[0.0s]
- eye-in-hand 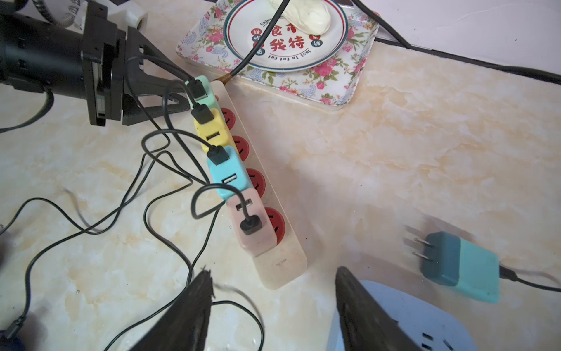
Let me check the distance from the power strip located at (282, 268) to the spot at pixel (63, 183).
Roughly 12 inches in a straight line.

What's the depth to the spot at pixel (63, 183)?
10 inches from the camera.

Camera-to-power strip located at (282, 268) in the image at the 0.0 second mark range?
That's 7 inches.

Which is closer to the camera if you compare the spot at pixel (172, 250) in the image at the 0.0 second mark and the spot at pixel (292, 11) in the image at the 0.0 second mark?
Closer: the spot at pixel (172, 250) in the image at the 0.0 second mark

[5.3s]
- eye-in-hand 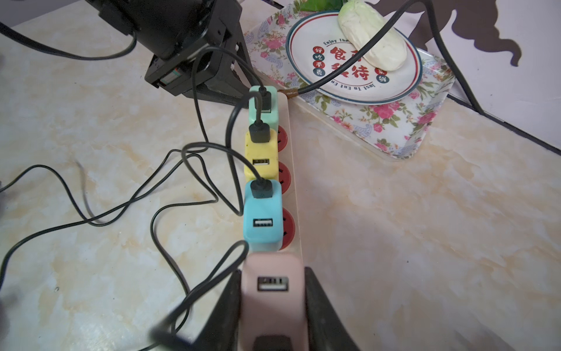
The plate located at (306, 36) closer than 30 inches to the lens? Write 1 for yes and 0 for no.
1

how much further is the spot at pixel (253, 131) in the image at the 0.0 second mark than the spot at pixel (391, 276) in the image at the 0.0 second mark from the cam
Roughly 3 inches farther from the camera.

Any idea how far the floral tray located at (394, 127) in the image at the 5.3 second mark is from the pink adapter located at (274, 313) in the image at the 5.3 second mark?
About 11 inches apart.

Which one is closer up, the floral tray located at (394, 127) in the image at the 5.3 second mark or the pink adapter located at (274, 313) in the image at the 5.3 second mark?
The pink adapter.

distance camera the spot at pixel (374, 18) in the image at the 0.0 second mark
About 13 inches from the camera.

